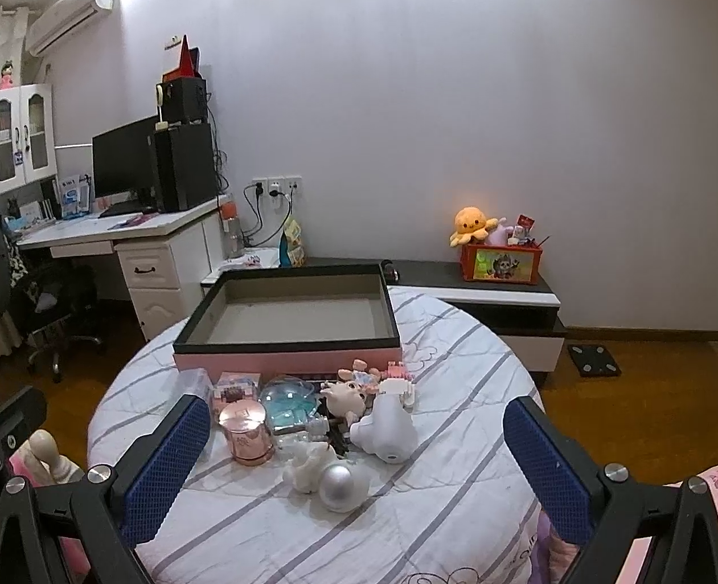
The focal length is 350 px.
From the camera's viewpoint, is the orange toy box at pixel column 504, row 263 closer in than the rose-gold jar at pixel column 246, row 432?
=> nope
